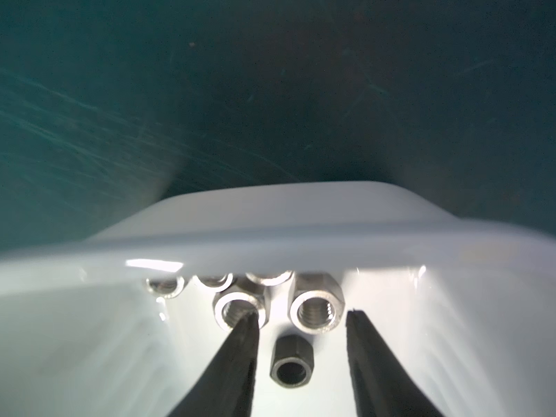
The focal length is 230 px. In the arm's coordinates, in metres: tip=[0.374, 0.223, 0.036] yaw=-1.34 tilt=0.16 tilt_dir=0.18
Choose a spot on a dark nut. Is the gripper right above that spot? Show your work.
Dark nut: pixel (292, 363)
Going straight down, the gripper lands at: (297, 321)
Gap right in the image ~ -0.001 m
Gap up in the image ~ -0.027 m
Image right, in the arm's axes = (cos(yaw), sin(yaw)) = (cos(-1.34), sin(-1.34)) = (0.229, -0.973)
Image up, in the arm's axes = (-sin(yaw), cos(yaw)) = (0.973, 0.229)
Move = gap right * image right + gap up * image up = -0.001 * (0.229, -0.973) + (-0.027) * (0.973, 0.229) = (-0.026, -0.005) m
New position = tip + move = (0.374, 0.223) + (-0.026, -0.005) = (0.348, 0.218) m
Distance to move = sqrt((-0.026)**2 + (-0.005)**2) = 0.026 m
Lined up (within 0.02 m)? 0.026 >= 0.02, so no
